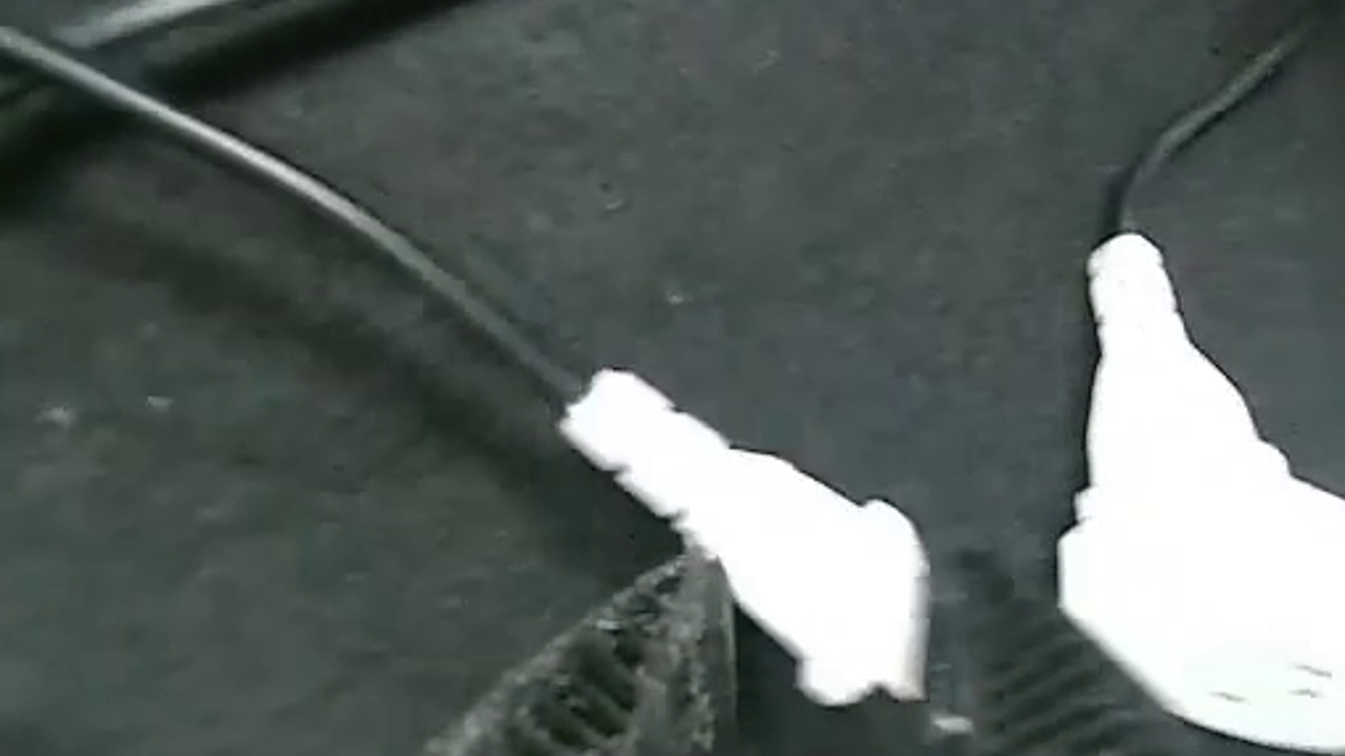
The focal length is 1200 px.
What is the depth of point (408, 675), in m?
0.12
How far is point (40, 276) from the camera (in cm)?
10.9
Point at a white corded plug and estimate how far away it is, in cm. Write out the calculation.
Location: (825, 569)
Edge pixels: (644, 381), (920, 673)
Size in pixels = sqrt((920 - 644)**2 + (673 - 381)**2) = 402 px
Real size ~ 4.3 cm
Depth = focal length * real size / size in pixels = 1200 * 4.3 / 402 = 12.8 cm
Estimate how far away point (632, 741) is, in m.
0.10
